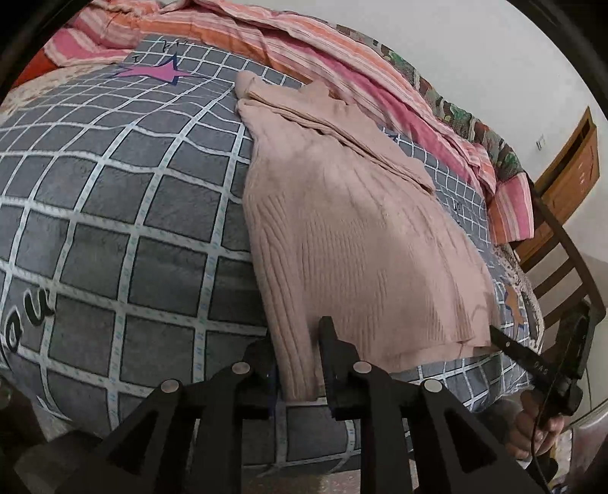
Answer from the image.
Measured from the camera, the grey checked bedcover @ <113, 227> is 9 centimetres away.
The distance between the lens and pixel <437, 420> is 5 centimetres.
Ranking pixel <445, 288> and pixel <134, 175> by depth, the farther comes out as pixel <445, 288>.
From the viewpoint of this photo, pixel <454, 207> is 49 centimetres away.
